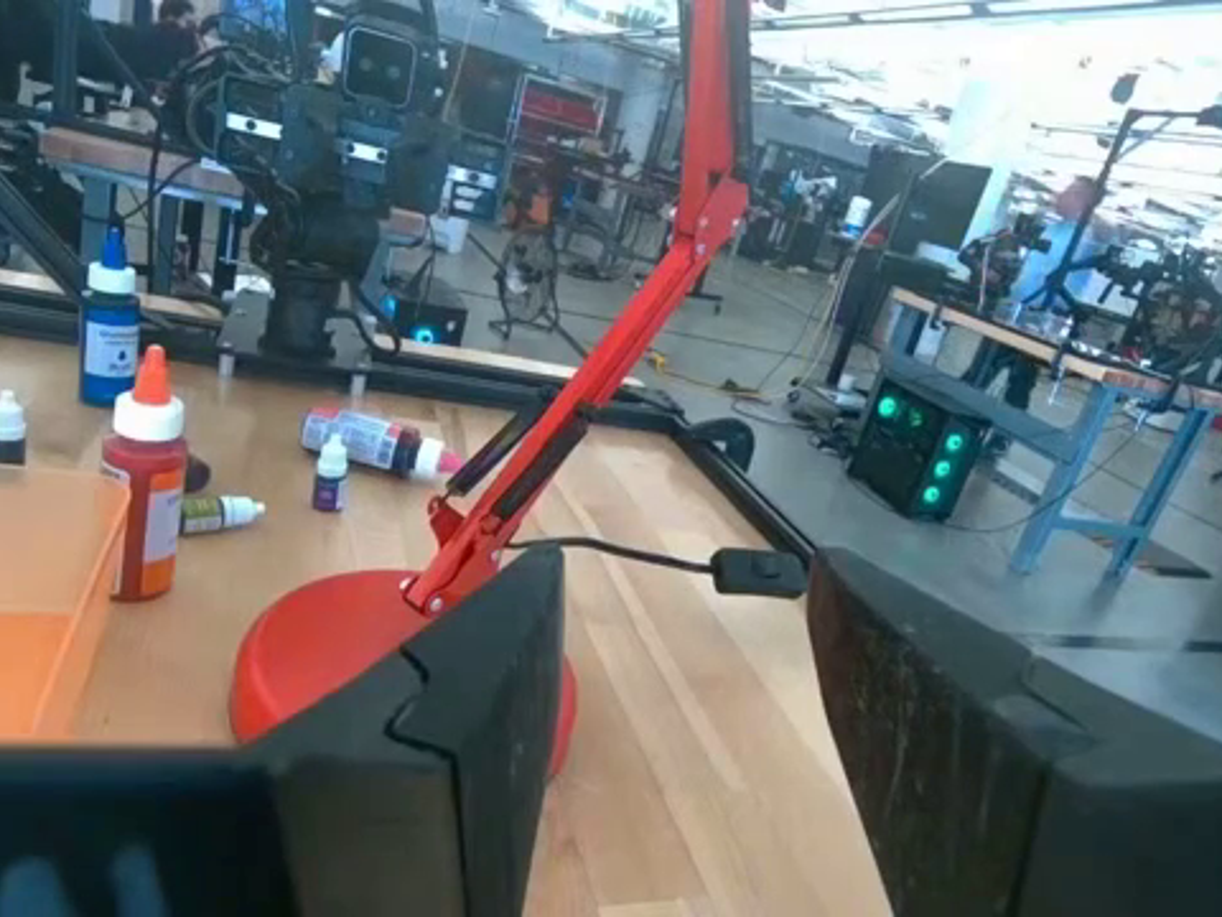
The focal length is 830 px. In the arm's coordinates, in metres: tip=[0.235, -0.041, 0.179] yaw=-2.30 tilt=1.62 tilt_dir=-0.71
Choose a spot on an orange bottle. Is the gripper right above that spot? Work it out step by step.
Orange bottle: pixel (148, 485)
Where the gripper would land: below the image
Gap right in the image ≈ -0.190 m
Gap up in the image ≈ 0.244 m
Image right, in the arm's axes = (cos(yaw), sin(yaw)) = (cos(-2.30), sin(-2.30)) = (-0.666, -0.746)
Image up, in the arm's axes = (-sin(yaw), cos(yaw)) = (0.746, -0.666)
Move = gap right × image right + gap up × image up = -0.190 × (-0.666, -0.746) + 0.244 × (0.746, -0.666) = (0.309, -0.021) m
New position = tip + move = (0.235, -0.041) + (0.309, -0.021) = (0.544, -0.062) m
Length of the move = √(0.309² + (-0.021)²) = 0.310 m
Lined up (within 0.02 m)? 0.310 ≥ 0.02, so no
